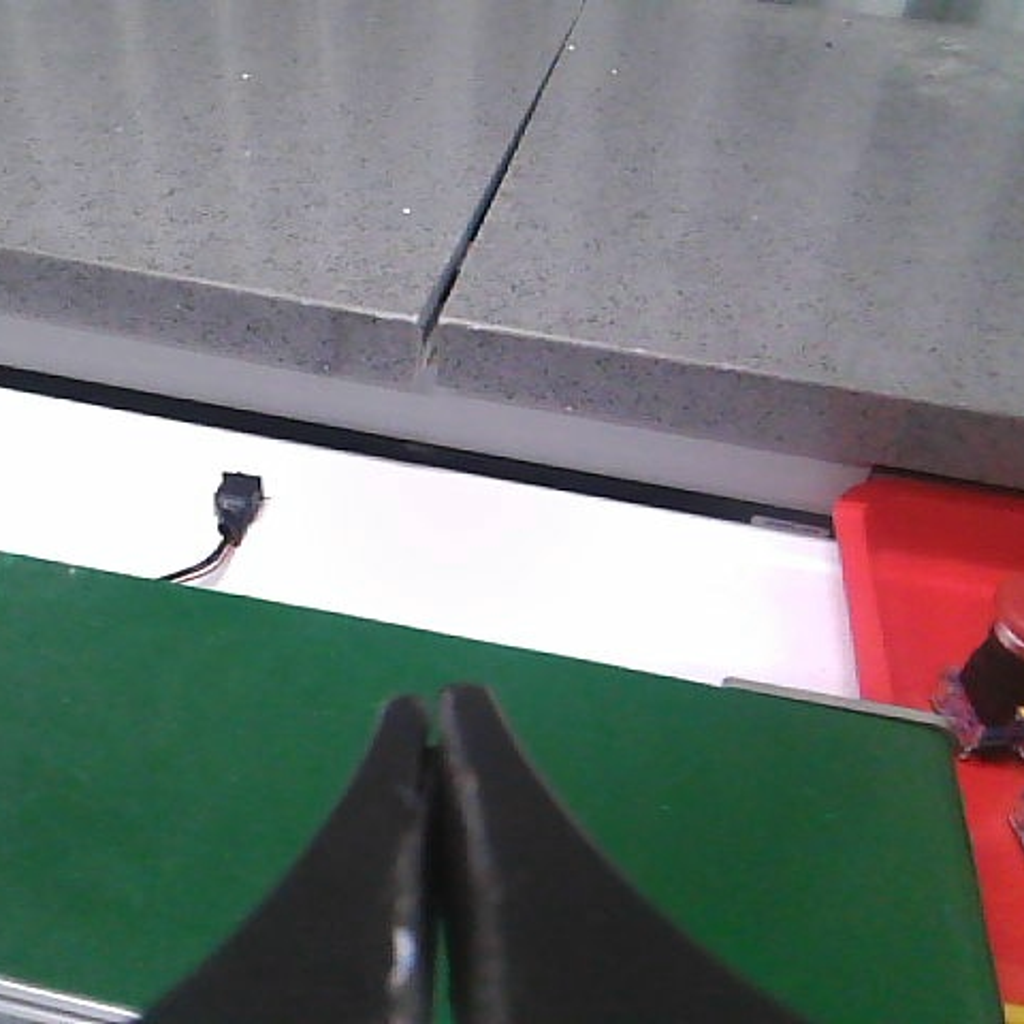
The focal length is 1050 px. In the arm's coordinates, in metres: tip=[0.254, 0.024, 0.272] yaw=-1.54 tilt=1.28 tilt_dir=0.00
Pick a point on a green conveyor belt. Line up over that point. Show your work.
Green conveyor belt: at (33, 769)
Spot straight below the gripper: below the image
Offset right in the image ≈ -0.114 m
Offset up in the image ≈ 0.136 m
Image right, in the arm's axes = (cos(yaw), sin(yaw)) = (cos(-1.54), sin(-1.54)) = (0.031, -1.000)
Image up, in the arm's axes = (-sin(yaw), cos(yaw)) = (1.000, 0.031)
Move = offset right × image right + offset up × image up = -0.114 × (0.031, -1.000) + 0.136 × (1.000, 0.031) = (0.132, 0.118) m
Target = tip + move = (0.254, 0.024) + (0.132, 0.118) = (0.386, 0.142) m
Length of the move = √(0.132² + 0.118²) = 0.177 m
Lined up before the move (within 0.02 m)? 0.177 ≥ 0.02, so no
